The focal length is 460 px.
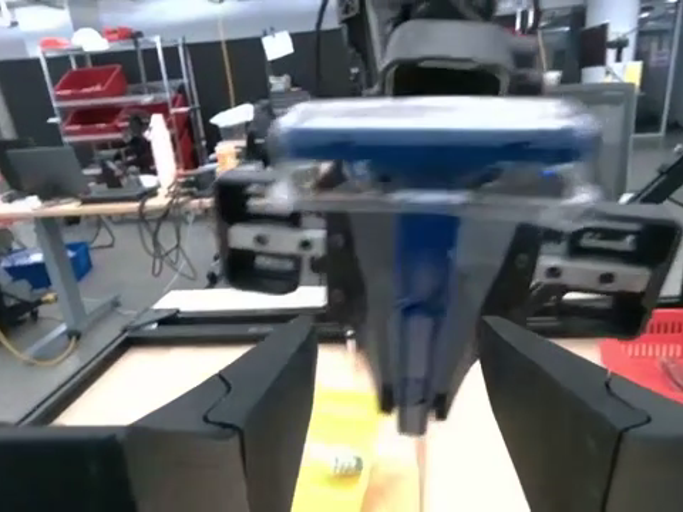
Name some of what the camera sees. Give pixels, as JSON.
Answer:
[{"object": "razor", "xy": [420, 256]}]

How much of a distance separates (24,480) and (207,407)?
30mm

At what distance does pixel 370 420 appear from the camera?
1.285 ft

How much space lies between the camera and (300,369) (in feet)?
0.29

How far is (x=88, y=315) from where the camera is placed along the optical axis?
8.718 feet

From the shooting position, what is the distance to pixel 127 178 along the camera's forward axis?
2.18 metres

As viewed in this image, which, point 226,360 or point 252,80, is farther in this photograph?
point 252,80

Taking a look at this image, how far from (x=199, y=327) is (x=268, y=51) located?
13.583 ft

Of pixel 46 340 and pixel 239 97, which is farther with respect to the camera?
pixel 239 97

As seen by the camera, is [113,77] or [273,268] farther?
[113,77]

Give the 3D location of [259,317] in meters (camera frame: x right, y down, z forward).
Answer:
(-0.114, 0.087, 0.649)

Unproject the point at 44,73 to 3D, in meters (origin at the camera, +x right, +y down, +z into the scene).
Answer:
(-2.725, -1.681, 4.318)

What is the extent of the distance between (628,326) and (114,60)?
5.12 m

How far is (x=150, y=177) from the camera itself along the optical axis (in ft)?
7.29

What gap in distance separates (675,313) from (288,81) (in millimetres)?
4144

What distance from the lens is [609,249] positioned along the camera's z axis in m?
0.18

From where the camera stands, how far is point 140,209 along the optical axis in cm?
191.4

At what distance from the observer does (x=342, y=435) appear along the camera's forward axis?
398 millimetres
